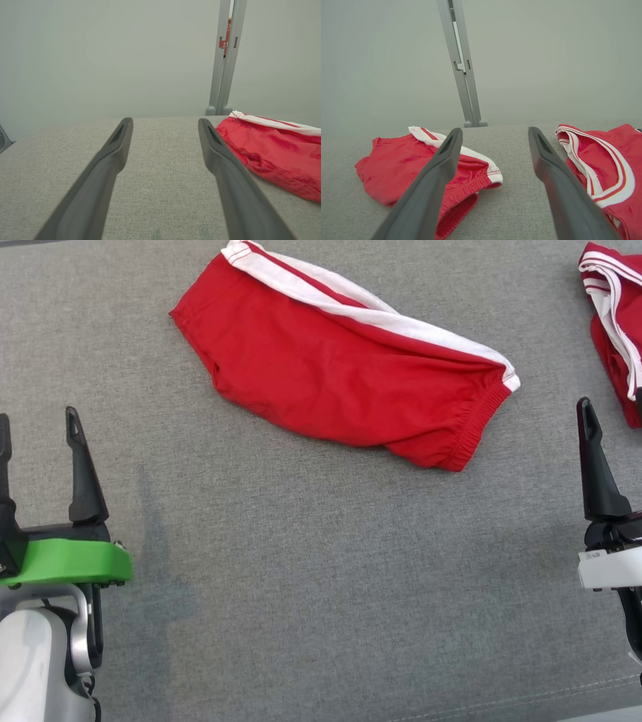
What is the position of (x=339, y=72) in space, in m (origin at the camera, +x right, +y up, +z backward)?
(-0.639, 0.213, -0.745)

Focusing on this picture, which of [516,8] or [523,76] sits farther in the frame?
[523,76]

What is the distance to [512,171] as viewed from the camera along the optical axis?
26.6 centimetres

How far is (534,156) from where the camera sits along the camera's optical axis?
0.293ft

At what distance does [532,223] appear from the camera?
19.1 centimetres

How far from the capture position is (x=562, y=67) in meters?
0.59

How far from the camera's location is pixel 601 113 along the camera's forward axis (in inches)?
25.35

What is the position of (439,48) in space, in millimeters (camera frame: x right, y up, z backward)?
(-158, 274, -629)

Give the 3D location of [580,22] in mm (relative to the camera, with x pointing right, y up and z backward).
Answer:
(324, 321, -515)

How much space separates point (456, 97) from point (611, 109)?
0.64 metres

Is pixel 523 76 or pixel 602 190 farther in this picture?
pixel 523 76

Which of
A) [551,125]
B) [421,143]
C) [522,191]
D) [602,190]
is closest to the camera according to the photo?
[602,190]

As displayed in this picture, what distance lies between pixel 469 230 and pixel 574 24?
640 mm

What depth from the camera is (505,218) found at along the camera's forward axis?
20.1 cm

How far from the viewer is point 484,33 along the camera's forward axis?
580 millimetres

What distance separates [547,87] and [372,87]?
75.8 centimetres

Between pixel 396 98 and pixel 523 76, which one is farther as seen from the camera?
pixel 396 98

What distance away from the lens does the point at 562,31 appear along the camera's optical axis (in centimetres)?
53.6

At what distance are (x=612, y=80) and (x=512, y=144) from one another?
52.6 centimetres

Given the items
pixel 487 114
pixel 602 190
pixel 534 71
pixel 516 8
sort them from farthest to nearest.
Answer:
pixel 487 114 > pixel 534 71 > pixel 516 8 > pixel 602 190

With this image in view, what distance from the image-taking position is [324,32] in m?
0.66

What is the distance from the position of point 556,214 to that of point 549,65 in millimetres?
620
